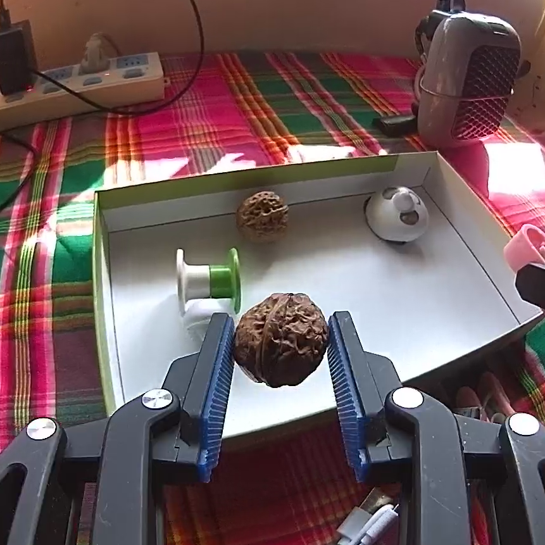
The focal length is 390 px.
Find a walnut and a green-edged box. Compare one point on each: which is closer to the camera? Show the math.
Walnut: pixel (280, 349), depth ~ 10.4 cm
Green-edged box: pixel (476, 211), depth ~ 24.4 cm
Comparison: 10.4 < 24.4
Answer: walnut
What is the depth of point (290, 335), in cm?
10.5
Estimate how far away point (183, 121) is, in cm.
33.4
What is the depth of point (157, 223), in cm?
23.3
